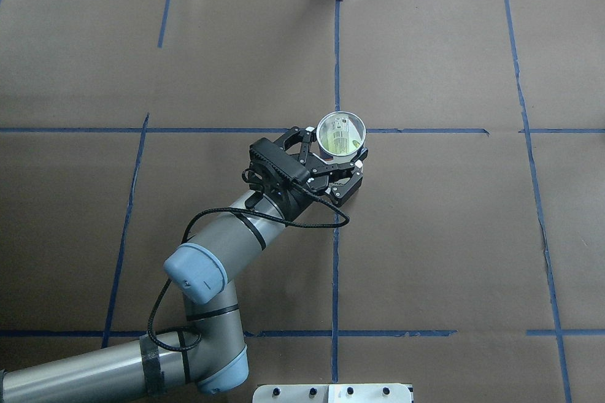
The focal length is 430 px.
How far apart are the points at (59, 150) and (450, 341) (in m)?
0.852
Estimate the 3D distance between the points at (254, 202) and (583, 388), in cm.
63.9
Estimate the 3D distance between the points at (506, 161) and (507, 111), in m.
0.117
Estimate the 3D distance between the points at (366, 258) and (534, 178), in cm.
37.7
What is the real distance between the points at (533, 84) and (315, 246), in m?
0.589
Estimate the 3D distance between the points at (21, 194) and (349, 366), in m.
0.714
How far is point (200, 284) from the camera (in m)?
0.515
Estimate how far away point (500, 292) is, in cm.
78.6
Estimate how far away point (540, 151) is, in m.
0.887
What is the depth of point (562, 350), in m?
0.748
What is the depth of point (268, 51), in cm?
96.8
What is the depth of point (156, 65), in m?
0.945
